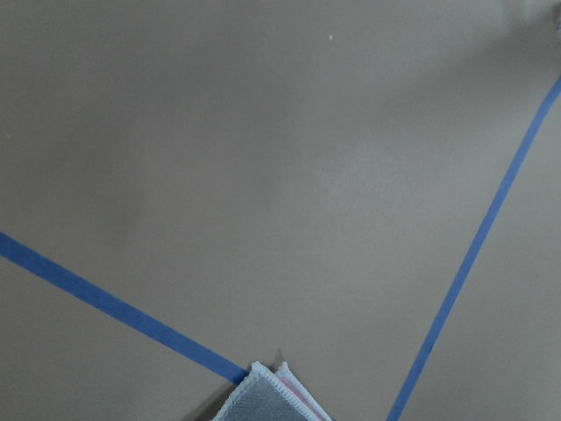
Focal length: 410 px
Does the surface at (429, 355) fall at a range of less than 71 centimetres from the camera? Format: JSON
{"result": true}
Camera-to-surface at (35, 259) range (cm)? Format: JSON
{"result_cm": 21.5}
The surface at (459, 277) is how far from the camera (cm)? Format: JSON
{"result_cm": 31.8}
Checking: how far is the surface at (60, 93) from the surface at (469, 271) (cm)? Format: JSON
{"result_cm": 30.7}
